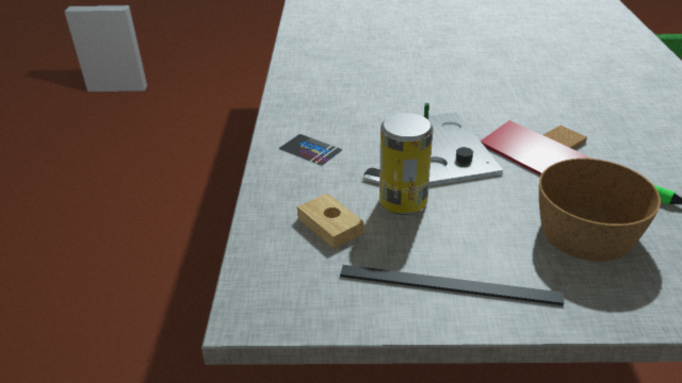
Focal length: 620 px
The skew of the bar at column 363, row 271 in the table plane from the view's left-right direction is 12°.
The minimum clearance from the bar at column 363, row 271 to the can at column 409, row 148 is 110 mm.
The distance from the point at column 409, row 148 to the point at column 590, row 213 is 263 mm.
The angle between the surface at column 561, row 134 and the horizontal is 0°.
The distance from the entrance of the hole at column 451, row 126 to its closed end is 3 mm.
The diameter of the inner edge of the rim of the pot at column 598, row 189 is 134 mm.
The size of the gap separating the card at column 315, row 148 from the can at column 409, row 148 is 114 mm.
